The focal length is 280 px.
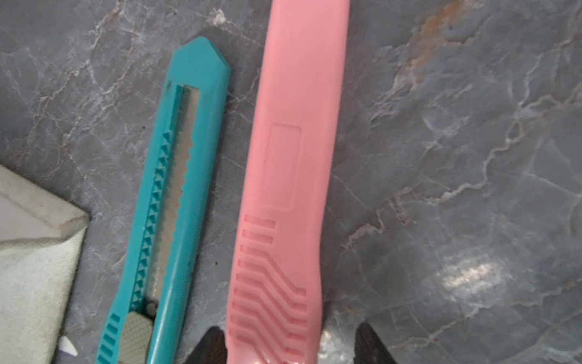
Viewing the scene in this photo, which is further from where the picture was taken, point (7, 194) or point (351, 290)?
point (7, 194)

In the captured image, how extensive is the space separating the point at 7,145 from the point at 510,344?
0.746ft

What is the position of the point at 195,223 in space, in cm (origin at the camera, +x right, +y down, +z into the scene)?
(-3.7, 1.5, 11.0)

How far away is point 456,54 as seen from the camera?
0.091m

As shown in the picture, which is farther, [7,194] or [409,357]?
[7,194]

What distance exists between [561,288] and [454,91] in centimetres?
6.7

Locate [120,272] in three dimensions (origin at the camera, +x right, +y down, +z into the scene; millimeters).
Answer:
(-79, 39, 130)

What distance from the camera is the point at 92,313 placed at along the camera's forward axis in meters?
0.136

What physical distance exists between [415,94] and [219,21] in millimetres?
75

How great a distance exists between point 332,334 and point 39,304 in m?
0.131

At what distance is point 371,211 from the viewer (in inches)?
3.99

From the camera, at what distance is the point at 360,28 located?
9.6cm

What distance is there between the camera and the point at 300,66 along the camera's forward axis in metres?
0.090

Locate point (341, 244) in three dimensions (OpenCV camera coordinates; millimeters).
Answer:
(19, 21, 105)

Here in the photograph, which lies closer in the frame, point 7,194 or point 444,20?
point 444,20

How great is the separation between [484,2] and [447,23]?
0.035 feet

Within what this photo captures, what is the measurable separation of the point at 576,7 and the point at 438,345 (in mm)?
105

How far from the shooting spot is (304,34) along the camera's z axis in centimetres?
8.9

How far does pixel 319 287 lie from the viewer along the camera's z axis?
96 mm

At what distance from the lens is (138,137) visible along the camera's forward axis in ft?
0.393

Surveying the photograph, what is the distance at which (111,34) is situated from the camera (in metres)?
0.118
